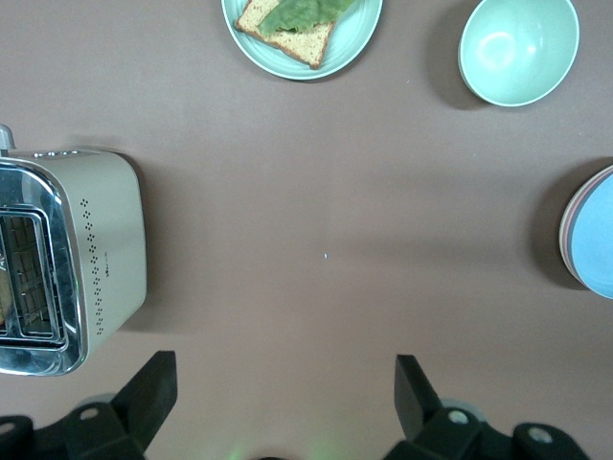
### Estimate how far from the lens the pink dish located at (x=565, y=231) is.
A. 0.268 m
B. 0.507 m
B

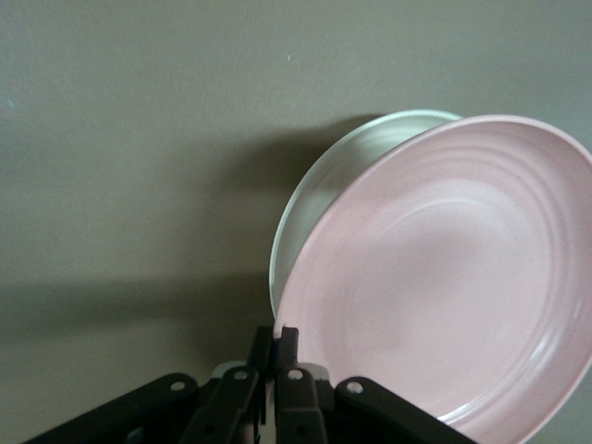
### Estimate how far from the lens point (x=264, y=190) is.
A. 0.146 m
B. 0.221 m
B

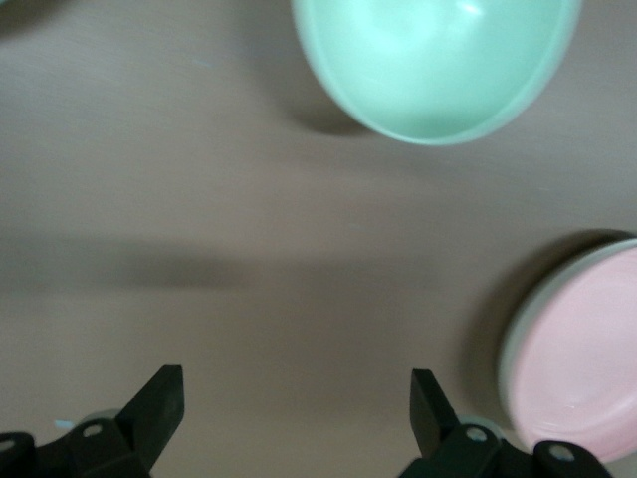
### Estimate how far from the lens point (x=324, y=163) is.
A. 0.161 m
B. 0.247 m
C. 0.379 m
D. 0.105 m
B

